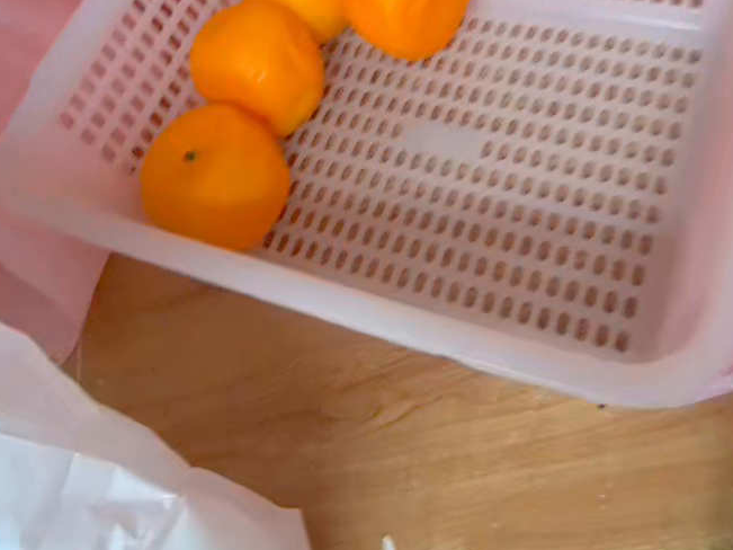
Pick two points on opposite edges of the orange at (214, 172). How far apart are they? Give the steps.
Real size ≈ 7.7 cm
Opposite edges: (147, 150), (288, 197)
Apparent size = √((288 - 147)² + (197 - 150)²) = 149 px
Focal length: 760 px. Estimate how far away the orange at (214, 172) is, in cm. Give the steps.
Distance from the camera = focal length · real size / apparent size = 760 · 7.7 / 149 = 39.3 cm
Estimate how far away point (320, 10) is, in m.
0.44
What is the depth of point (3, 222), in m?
0.37
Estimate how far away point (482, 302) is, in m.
0.37
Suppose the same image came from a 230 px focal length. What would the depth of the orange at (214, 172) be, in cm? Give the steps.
Distance from the camera = focal length · real size / apparent size = 230 · 7.7 / 149 = 11.9 cm
